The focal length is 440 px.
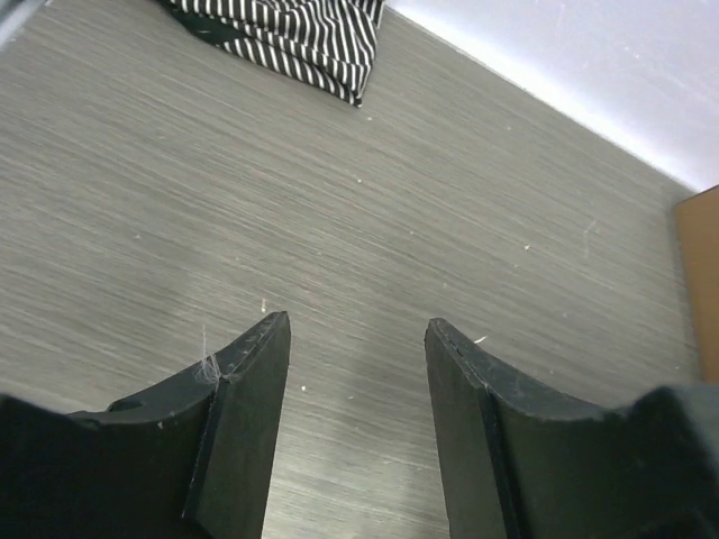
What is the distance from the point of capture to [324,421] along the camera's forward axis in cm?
31.4

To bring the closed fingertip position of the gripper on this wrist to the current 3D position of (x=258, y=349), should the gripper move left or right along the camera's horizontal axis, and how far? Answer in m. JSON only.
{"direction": "left", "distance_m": 0.023}

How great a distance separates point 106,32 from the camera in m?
0.350

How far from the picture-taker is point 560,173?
49.8 centimetres

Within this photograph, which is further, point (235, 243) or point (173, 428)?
point (235, 243)

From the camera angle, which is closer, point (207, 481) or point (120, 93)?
point (207, 481)

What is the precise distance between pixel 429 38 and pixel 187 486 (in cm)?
52.8

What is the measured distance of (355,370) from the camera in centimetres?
33.5

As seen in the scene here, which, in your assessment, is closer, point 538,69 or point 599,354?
point 599,354

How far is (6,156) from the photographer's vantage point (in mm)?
294

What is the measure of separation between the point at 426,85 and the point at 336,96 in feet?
0.364

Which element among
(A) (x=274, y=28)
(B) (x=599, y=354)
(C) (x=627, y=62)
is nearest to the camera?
(A) (x=274, y=28)

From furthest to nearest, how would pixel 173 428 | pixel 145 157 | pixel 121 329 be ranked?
pixel 145 157, pixel 121 329, pixel 173 428

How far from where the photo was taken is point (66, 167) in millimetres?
305

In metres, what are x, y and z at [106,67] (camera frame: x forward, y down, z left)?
(0.340, -0.159, 0.199)

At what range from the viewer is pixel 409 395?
34.4cm

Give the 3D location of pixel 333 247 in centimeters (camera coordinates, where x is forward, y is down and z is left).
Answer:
(36.2, -2.0, 2.2)

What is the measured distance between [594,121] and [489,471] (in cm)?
59.1

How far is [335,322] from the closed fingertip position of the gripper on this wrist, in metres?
0.194

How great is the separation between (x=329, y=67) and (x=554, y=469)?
15.66 inches

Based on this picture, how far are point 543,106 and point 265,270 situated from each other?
1.324 feet

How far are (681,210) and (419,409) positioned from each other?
1.487 ft

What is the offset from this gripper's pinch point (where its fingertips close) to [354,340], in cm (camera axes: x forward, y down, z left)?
(19.3, 3.7, 0.2)

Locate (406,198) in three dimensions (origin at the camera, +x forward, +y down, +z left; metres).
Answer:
(0.406, -0.068, -0.042)

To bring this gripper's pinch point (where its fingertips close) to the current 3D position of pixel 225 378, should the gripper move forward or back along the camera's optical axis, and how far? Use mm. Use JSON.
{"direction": "back", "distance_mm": 59}

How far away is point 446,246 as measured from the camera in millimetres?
405

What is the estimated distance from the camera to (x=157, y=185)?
32.5cm
